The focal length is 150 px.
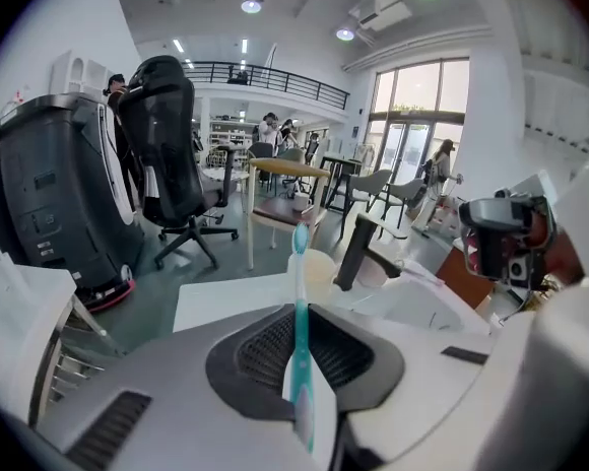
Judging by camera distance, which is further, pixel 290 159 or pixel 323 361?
pixel 290 159

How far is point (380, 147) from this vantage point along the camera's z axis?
13.791 feet

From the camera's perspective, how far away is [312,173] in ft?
1.91

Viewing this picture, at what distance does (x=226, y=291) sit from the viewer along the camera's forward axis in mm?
286

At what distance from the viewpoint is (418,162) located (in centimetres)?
320.2

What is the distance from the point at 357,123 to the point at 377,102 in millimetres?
1054

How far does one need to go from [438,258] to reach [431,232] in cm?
93.0

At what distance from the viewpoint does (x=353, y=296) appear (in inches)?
13.06

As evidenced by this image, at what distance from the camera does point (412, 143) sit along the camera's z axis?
325.1cm

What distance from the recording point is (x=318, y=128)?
18.803 feet

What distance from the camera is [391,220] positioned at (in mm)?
2384

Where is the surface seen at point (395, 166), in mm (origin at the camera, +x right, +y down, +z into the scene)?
(3059, -2065, 3895)

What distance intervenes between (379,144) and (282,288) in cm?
576.1

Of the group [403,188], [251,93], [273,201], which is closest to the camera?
[273,201]

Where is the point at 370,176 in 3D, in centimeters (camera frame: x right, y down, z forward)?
(69.3, -54.3, 126.3)

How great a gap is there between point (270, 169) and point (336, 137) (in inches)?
259.45

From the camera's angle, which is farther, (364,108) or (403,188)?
(364,108)

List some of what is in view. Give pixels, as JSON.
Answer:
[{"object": "teal toothbrush", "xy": [299, 282]}]
